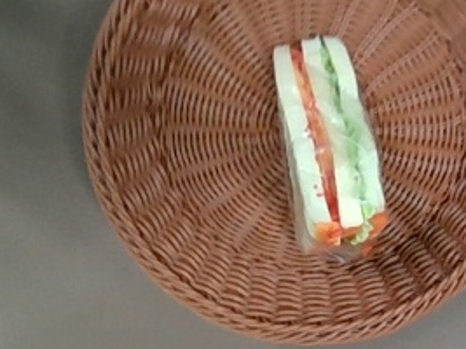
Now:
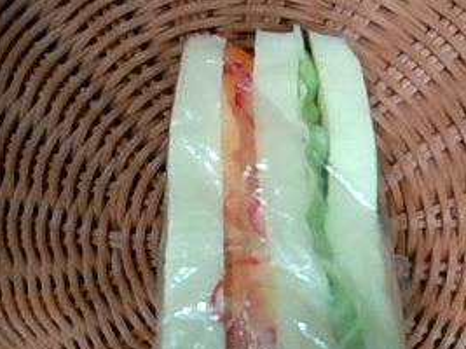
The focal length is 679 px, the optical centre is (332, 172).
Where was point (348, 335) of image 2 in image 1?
[353, 135]
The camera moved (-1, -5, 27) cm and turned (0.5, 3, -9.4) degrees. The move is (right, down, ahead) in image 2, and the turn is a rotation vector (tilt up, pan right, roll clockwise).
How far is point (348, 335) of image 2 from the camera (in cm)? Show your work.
Match in image 1: (353, 135)
Lens distortion: small
Corrected for the turn = (353, 135) rotated by (-0.5, -3, 9.4) degrees = (323, 142)
Parallax in y = 142 - 335 = -193 px
Pixels from centre = 142 - 172 = -30 px
Depth = (focal length × move down - pixels from centre × move ahead) / parallax = (679 × (-5) - (-30) × 27) / (-193) = (-3395 - (-810)) / (-193) = -2585 / (-193) = 13.4 cm
